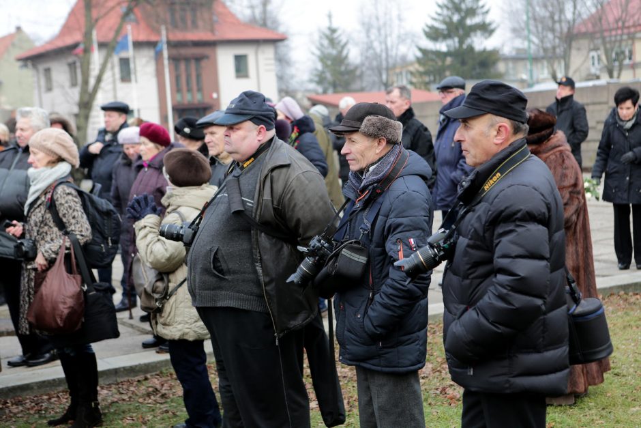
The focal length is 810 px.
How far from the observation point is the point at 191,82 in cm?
5828

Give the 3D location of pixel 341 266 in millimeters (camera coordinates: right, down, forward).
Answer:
(99, 243, 3738)

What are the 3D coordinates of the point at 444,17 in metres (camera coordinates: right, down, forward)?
(9.87, -15.66, 64.44)

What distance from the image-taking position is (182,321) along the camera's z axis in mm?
5117

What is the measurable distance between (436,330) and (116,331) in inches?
124

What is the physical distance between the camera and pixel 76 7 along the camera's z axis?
37.2m

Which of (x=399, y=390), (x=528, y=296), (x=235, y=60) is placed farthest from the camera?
(x=235, y=60)

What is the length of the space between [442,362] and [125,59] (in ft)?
170

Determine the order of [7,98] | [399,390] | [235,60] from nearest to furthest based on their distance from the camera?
[399,390] < [235,60] < [7,98]

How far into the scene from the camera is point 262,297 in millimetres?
4203

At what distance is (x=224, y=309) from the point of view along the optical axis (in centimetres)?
424

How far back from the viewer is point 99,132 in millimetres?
9562

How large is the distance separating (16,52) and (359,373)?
76600mm

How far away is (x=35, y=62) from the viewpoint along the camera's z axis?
196ft

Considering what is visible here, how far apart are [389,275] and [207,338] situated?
1.86 metres

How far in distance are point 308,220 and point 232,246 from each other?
422 millimetres

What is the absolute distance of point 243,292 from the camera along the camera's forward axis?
4.19 meters

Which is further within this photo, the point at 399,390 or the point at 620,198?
the point at 620,198

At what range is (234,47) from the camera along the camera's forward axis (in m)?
58.9

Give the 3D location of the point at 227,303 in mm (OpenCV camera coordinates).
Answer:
(-483, 463, 4191)

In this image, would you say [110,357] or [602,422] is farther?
[110,357]

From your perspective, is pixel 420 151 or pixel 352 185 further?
pixel 420 151

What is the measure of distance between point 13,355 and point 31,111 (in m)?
2.28
